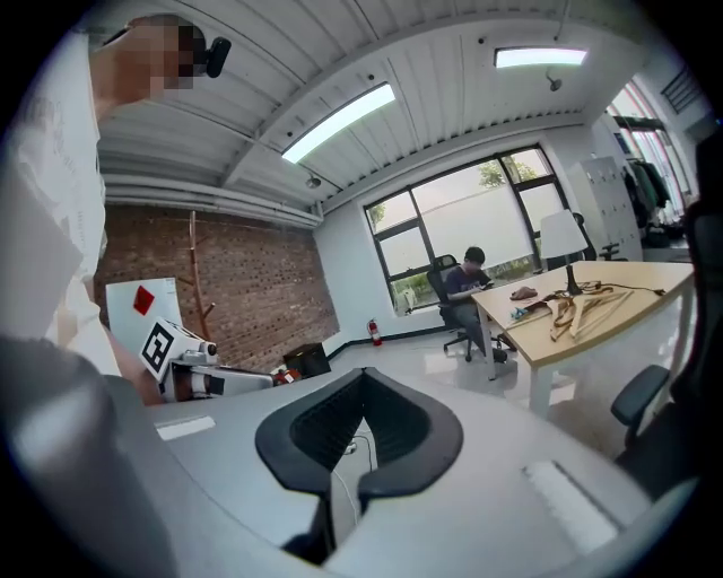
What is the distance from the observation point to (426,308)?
108.41 inches

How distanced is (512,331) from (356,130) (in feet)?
7.861

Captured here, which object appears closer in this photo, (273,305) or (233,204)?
(233,204)

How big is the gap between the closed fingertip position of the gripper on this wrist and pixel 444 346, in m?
2.158

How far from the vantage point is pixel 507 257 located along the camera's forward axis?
228.0 cm

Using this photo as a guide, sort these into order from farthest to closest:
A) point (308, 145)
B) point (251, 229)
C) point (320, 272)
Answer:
point (320, 272)
point (251, 229)
point (308, 145)

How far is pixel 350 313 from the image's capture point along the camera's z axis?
3.251 meters

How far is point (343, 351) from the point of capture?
302.8 cm

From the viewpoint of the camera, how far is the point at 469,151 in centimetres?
205.1

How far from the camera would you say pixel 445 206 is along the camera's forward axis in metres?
2.613

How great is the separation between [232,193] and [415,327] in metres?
3.217

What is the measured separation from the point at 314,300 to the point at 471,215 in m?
3.084

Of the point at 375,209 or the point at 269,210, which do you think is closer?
the point at 269,210

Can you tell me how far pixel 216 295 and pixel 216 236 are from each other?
744 millimetres

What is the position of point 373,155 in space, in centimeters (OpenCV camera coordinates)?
(13.4, -189.6, 219.1)

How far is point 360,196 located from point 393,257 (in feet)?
4.185

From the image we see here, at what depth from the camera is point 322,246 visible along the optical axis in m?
3.380

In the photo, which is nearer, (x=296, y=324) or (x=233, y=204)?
(x=233, y=204)

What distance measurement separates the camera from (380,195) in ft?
9.665

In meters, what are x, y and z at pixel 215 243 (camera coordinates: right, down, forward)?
(-1.814, -0.478, 1.657)

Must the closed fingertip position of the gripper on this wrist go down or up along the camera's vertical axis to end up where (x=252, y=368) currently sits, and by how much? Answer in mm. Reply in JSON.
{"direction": "down", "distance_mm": 971}

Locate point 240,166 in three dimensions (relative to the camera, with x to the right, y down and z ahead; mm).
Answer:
(-1351, -1263, 1393)

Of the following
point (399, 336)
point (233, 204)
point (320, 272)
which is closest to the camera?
point (233, 204)

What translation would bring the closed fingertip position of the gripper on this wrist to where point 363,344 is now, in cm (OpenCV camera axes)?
(-1.5, 112.8, 300.2)

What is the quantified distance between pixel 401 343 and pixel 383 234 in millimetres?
1964

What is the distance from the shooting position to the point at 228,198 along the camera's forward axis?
5.321 ft

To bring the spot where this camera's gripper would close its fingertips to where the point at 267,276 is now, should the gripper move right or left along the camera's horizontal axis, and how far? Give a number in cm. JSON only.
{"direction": "left", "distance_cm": 138.5}
